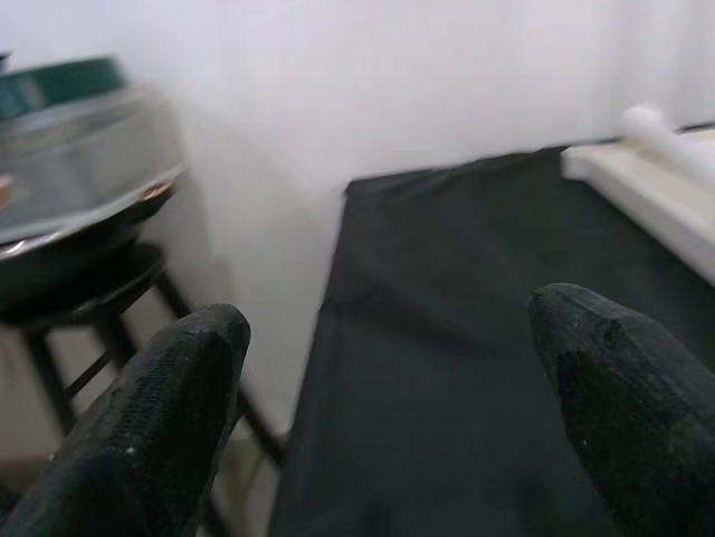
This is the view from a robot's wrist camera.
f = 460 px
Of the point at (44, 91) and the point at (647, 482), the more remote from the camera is the point at (44, 91).
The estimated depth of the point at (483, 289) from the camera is 40 centimeters.
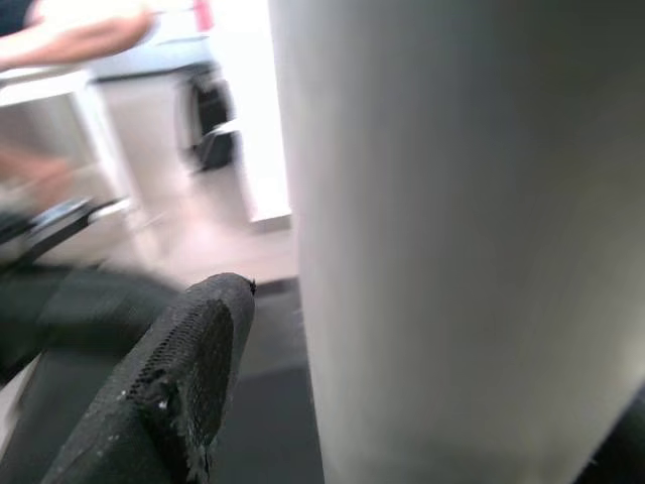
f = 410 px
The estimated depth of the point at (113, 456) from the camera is 6 centimeters.
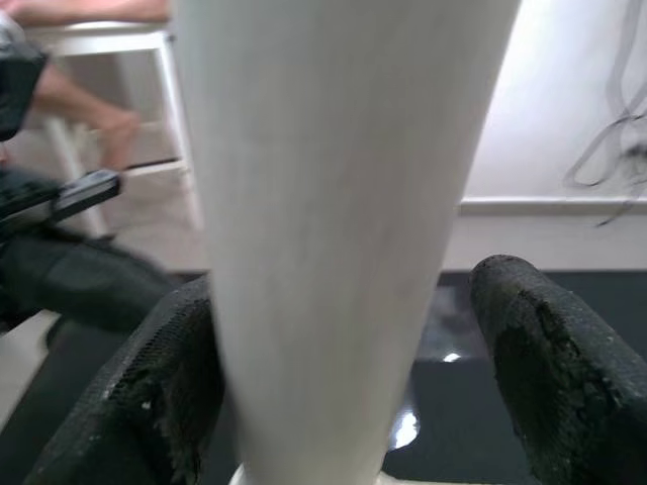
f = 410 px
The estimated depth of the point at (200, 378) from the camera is 7 centimeters.
